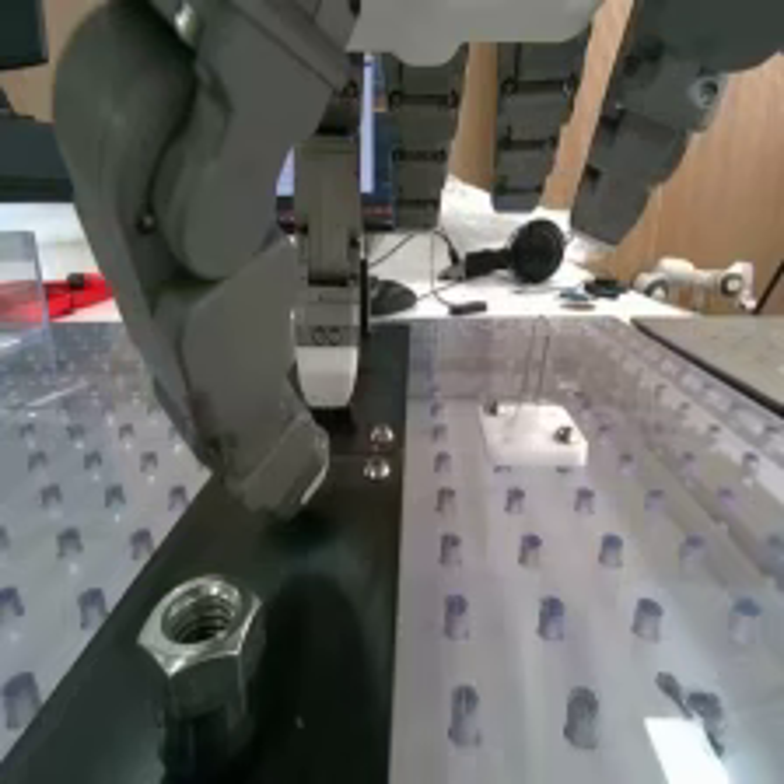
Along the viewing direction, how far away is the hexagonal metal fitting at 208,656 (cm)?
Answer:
7.8
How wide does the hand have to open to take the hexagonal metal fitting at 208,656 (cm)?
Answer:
1.8
